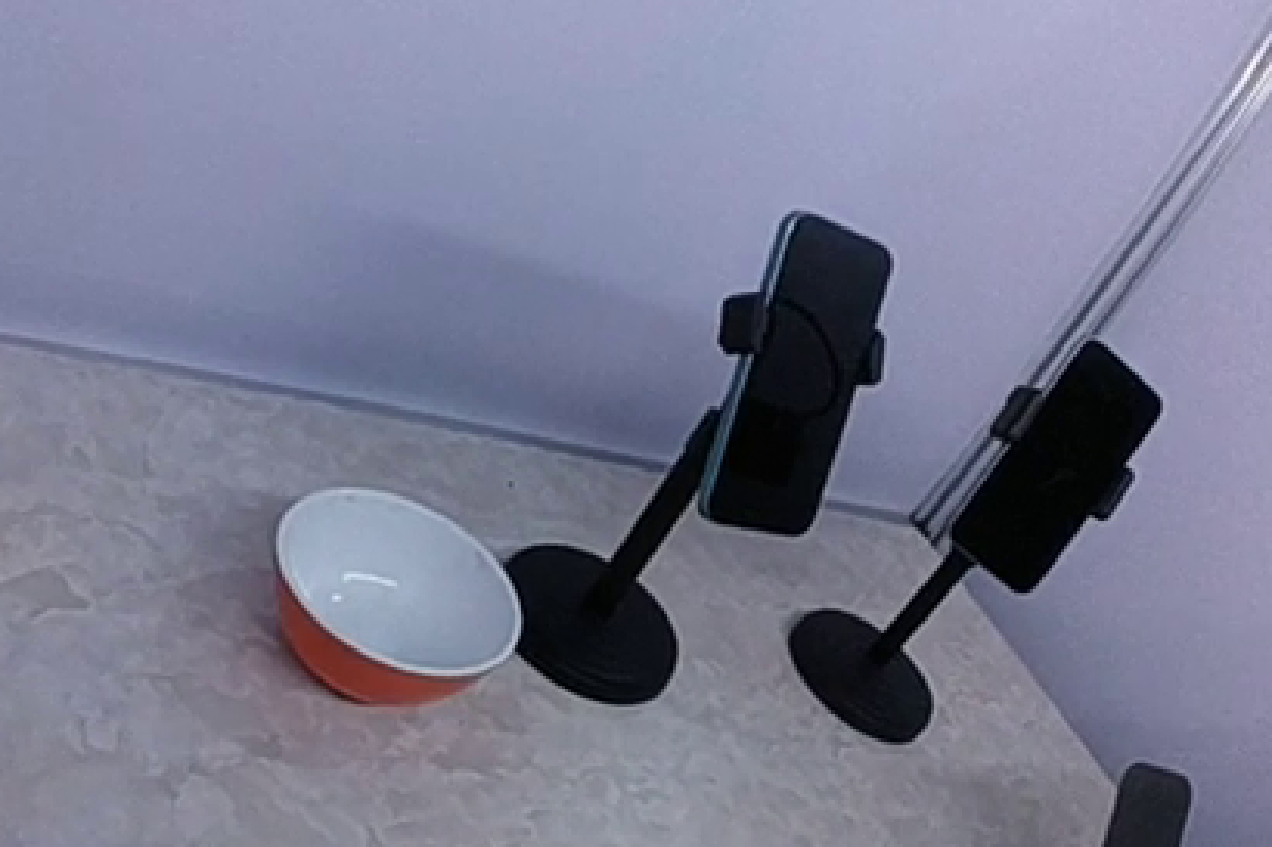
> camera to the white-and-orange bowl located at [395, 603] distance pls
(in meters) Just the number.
0.517
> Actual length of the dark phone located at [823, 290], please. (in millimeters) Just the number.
143
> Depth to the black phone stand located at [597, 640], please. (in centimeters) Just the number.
59.1
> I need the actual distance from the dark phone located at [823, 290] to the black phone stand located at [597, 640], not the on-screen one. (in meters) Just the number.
0.225
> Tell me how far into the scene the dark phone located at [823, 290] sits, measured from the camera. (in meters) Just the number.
0.478
